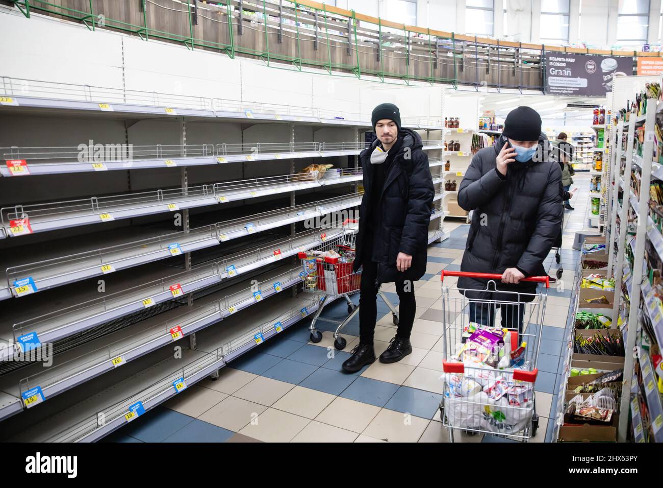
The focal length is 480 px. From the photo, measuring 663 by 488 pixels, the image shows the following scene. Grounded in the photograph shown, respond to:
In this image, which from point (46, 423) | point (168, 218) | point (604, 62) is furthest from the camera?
point (604, 62)

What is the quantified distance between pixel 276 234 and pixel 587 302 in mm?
2899

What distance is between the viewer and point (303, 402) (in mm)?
3143

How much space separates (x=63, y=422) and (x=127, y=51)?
2.94m

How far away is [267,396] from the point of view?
10.6ft

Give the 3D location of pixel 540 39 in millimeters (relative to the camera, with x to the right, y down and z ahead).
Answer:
(8927, -8710, 20297)

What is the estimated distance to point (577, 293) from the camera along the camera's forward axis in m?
4.37

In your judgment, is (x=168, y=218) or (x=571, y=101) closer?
(x=168, y=218)

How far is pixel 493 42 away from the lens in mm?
13812

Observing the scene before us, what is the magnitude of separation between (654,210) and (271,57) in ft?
23.0

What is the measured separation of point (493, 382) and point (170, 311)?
7.89 feet

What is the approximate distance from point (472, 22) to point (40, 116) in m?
20.3

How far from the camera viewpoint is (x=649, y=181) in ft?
7.27

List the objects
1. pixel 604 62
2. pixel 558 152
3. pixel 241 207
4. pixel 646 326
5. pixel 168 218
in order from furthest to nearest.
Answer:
1. pixel 604 62
2. pixel 558 152
3. pixel 241 207
4. pixel 168 218
5. pixel 646 326

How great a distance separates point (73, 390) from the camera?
9.59 ft

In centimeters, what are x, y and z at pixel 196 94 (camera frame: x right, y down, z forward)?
(-135, -149, 476)

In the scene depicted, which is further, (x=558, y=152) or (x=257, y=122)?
(x=558, y=152)

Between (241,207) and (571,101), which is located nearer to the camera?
(241,207)

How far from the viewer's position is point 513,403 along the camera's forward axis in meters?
2.09

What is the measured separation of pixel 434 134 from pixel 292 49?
2.94m

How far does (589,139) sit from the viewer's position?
83.7ft

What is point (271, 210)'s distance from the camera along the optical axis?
4.50 meters

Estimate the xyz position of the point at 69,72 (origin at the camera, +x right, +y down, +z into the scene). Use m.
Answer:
(-1.97, -1.29, 3.58)
